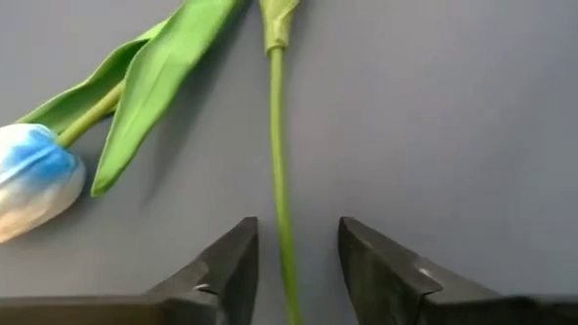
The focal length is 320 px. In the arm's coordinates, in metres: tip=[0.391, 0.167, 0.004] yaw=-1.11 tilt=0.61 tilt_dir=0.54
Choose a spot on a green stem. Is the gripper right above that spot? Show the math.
Green stem: pixel (279, 185)
Going straight down, the gripper lands at: (297, 234)
Gap right in the picture ≈ -0.006 m
Gap up in the picture ≈ 0.017 m
Picture right, in the arm's axes = (cos(yaw), sin(yaw)) = (cos(-1.11), sin(-1.11)) = (0.445, -0.896)
Picture up, in the arm's axes = (-sin(yaw), cos(yaw)) = (0.896, 0.445)
Move = gap right · picture right + gap up · picture up = -0.006 · (0.445, -0.896) + 0.017 · (0.896, 0.445) = (0.013, 0.013) m
Target = tip + move = (0.391, 0.167) + (0.013, 0.013) = (0.404, 0.180) m
Length of the move = √(0.013² + 0.013²) = 0.018 m
Lined up (within 0.02 m)? 0.018 < 0.02, so yes
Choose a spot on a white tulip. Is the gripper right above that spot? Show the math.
White tulip: pixel (13, 185)
Going straight down, the gripper lands at: (297, 234)
Gap right in the picture ≈ -0.085 m
Gap up in the picture ≈ 0.012 m
Picture right, in the arm's axes = (cos(yaw), sin(yaw)) = (cos(-1.11), sin(-1.11)) = (0.445, -0.896)
Picture up, in the arm's axes = (-sin(yaw), cos(yaw)) = (0.896, 0.445)
Move = gap right · picture right + gap up · picture up = -0.085 · (0.445, -0.896) + 0.012 · (0.896, 0.445) = (-0.027, 0.082) m
Target = tip + move = (0.391, 0.167) + (-0.027, 0.082) = (0.364, 0.249) m
Length of the move = √((-0.027)² + 0.082²) = 0.086 m
Lined up (within 0.02 m)? 0.086 ≥ 0.02, so no
